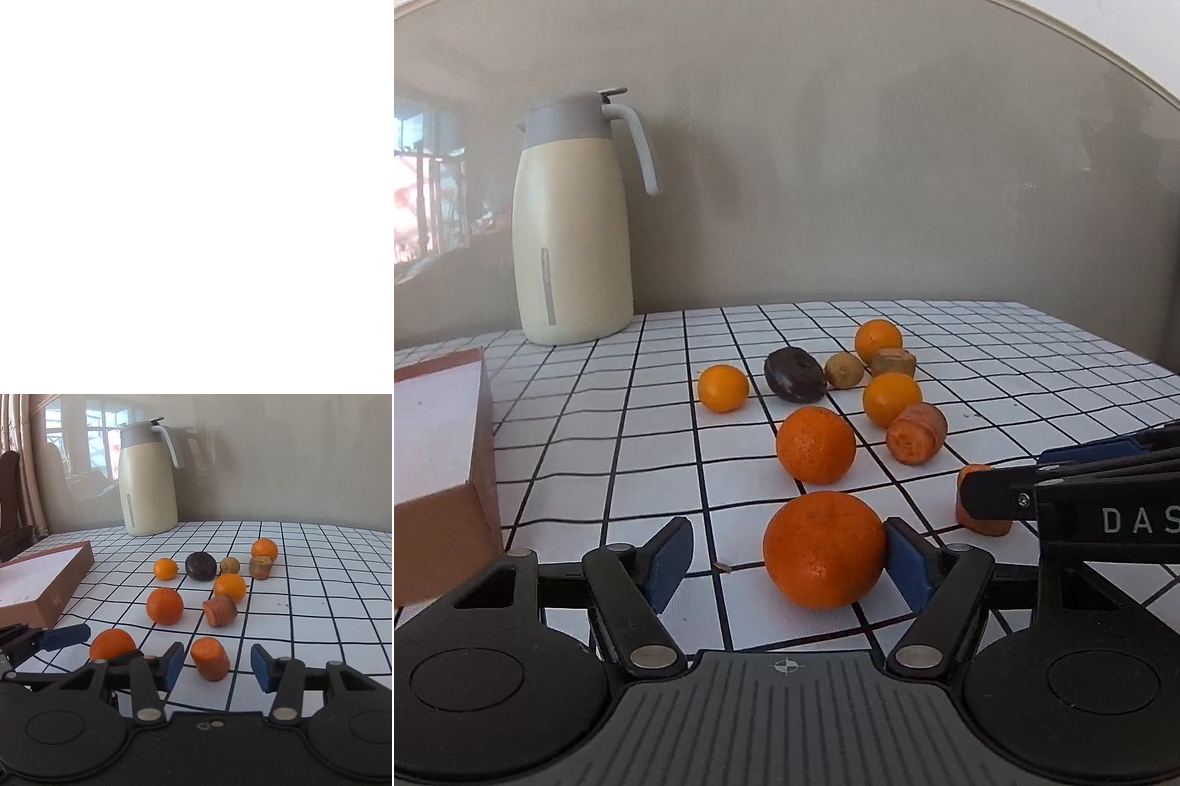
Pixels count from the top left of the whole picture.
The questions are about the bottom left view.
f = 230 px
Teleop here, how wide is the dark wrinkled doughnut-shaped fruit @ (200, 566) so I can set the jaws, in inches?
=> About 1.7 inches
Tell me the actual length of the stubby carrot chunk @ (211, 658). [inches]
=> About 1.5 inches
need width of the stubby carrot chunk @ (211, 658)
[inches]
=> About 1.0 inches
